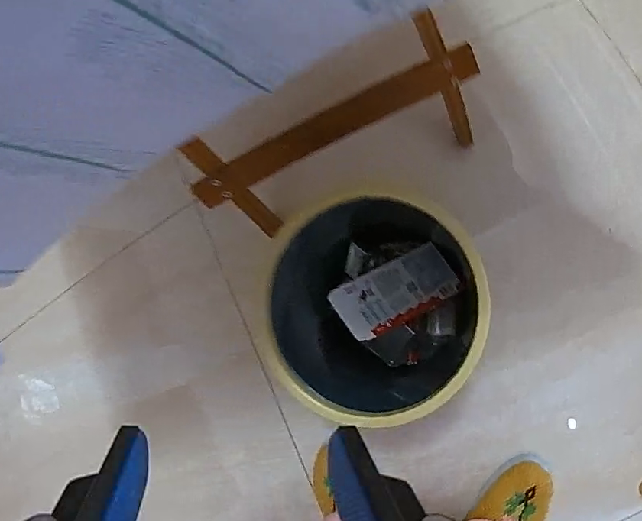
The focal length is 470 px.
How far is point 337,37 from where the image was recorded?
194 millimetres

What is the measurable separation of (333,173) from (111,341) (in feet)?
1.763

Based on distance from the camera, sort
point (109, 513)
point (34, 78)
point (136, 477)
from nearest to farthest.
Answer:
point (109, 513), point (136, 477), point (34, 78)

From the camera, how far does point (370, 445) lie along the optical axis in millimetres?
680

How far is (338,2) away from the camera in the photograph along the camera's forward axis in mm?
169

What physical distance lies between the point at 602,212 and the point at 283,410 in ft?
1.932

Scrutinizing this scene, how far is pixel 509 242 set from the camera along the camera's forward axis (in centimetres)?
63.7

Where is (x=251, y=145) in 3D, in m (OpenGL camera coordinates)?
(-0.113, 0.195, -0.768)

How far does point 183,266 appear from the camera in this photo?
0.801m

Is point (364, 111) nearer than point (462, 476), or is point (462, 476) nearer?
point (364, 111)

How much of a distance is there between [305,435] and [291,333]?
0.278 metres

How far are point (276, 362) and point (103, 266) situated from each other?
555mm

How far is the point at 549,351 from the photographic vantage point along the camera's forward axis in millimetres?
609

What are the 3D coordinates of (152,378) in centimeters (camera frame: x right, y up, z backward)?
(-31.2, -21.9, -81.2)

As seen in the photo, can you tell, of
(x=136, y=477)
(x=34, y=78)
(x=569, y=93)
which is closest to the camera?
(x=136, y=477)

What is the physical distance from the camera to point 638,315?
0.570m

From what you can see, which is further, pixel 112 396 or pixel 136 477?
pixel 112 396

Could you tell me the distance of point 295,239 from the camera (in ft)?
1.607

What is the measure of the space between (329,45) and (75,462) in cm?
102.8

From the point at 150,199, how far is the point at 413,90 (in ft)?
1.727

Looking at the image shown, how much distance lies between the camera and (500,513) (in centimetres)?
56.2

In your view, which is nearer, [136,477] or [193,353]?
[136,477]

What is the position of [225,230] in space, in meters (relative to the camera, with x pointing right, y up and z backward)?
(-0.159, 0.052, -0.778)
